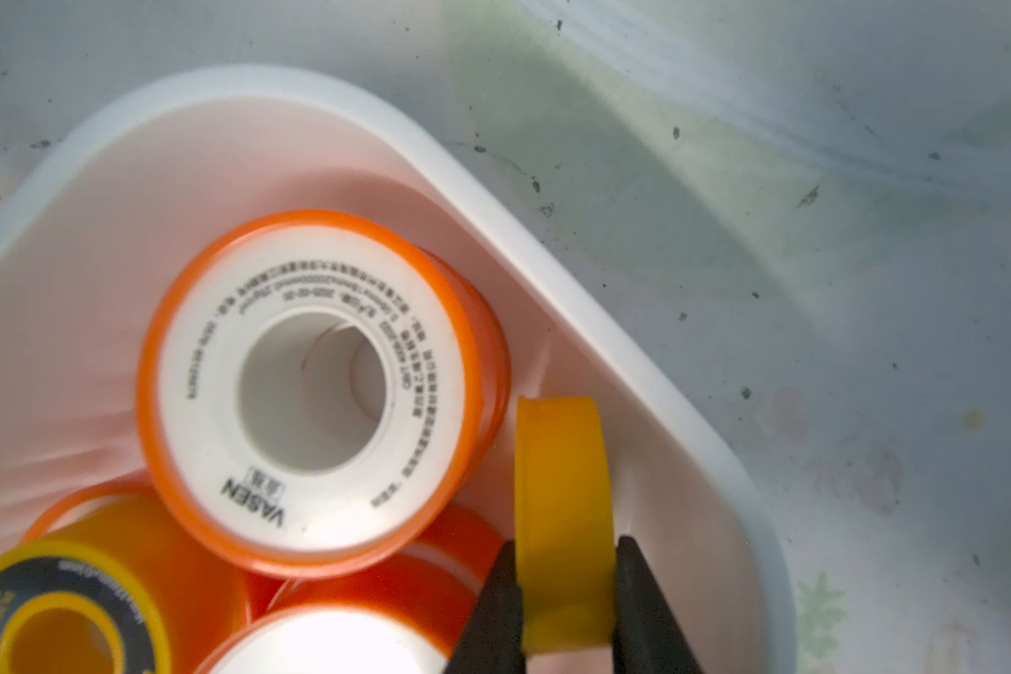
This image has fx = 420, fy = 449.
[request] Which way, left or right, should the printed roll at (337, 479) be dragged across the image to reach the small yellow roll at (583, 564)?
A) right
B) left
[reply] A
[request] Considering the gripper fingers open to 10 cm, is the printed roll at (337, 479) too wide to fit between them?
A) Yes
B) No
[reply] B
